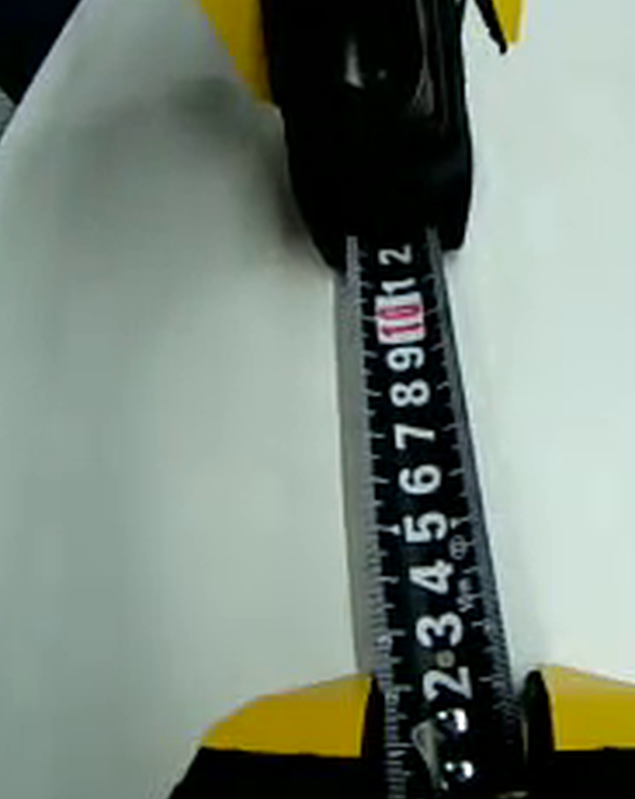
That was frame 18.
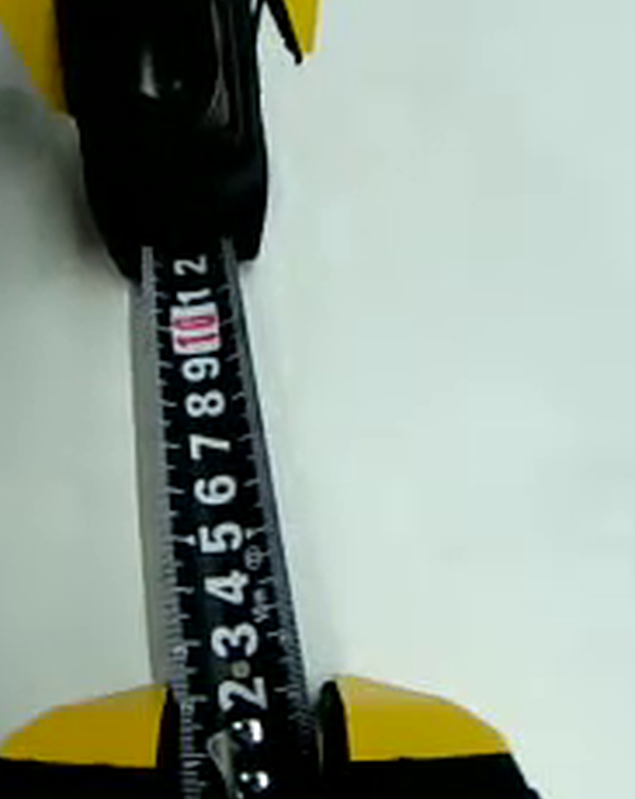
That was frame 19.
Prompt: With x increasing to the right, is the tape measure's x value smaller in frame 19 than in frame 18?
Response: yes

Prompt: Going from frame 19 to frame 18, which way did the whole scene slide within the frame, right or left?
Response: right

